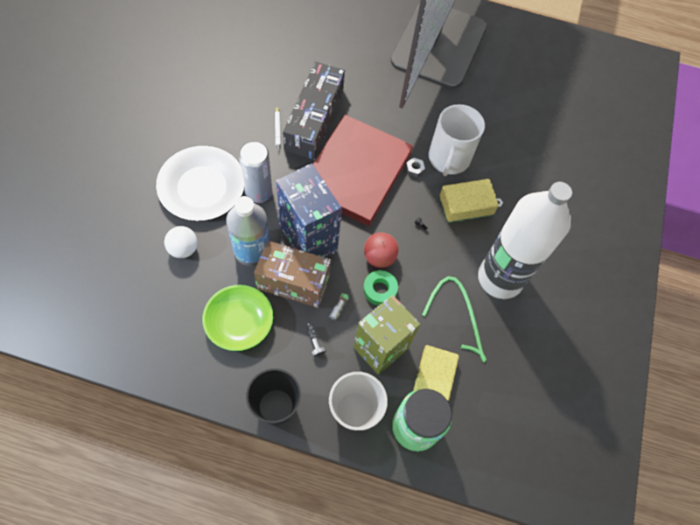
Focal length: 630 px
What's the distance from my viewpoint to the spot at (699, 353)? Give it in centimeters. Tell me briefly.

That's 191 cm.

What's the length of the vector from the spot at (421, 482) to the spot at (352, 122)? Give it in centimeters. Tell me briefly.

~71 cm

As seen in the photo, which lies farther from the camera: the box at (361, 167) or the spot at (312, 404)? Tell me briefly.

My answer is the box at (361, 167).

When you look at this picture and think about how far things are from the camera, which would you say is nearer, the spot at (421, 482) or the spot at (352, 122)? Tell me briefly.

The spot at (421, 482) is in front.

